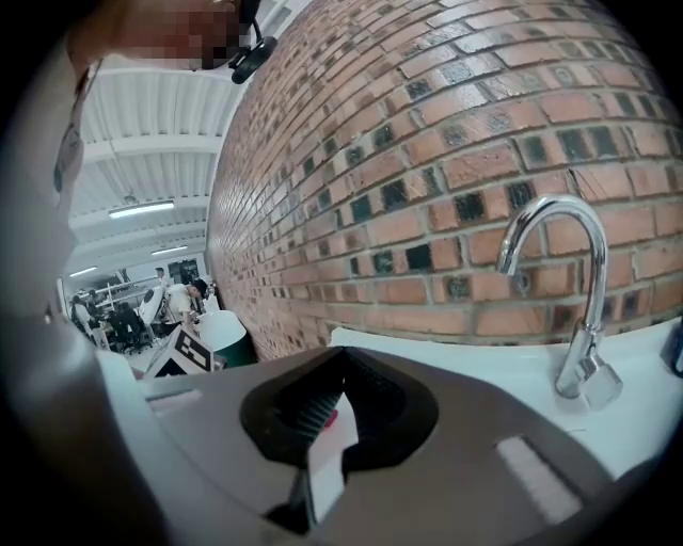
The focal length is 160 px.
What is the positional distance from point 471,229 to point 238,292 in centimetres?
175.4

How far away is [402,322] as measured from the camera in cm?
31.5

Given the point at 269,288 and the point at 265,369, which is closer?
the point at 265,369

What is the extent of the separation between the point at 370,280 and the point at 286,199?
39.7cm

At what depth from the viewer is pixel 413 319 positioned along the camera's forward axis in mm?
298

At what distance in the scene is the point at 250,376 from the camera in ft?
0.20

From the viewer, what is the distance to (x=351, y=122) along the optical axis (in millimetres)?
284

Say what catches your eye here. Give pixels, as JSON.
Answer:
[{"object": "chrome faucet", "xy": [599, 269]}]

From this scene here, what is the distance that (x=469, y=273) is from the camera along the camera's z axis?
0.708ft

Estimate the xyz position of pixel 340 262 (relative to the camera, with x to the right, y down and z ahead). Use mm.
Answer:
(-6, -18, 397)

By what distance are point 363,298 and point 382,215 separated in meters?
0.19

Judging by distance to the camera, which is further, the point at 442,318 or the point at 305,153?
the point at 305,153

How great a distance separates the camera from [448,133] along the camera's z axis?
0.18m

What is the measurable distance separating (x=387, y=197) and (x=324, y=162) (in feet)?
0.67

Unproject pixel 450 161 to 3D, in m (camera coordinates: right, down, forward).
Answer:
(0.166, -0.168, 0.194)

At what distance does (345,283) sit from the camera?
40.3 cm

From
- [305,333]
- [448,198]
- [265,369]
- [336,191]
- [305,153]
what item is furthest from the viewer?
[305,333]

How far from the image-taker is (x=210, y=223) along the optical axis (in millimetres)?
2368
